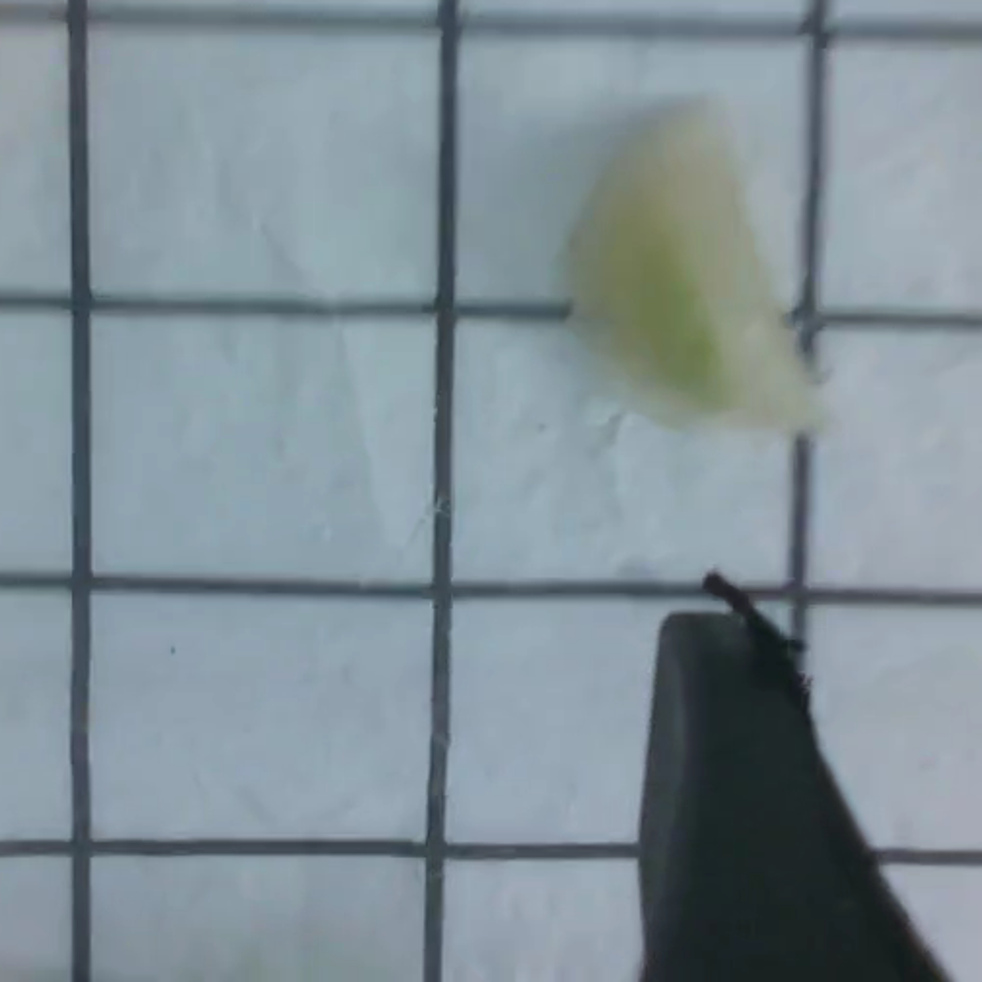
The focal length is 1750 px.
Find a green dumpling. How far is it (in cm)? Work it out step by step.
Location: (681, 282)
Endpoints: (620, 143), (721, 427)
Size in the image = √((721 - 620)² + (427 - 143)²) = 301 px
Real size ≈ 4.1 cm
Depth = focal length · real size / size in the image = 1750 · 4.1 / 301 = 23.8 cm
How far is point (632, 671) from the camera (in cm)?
24.0
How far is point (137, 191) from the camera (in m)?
0.229
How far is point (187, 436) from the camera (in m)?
0.233
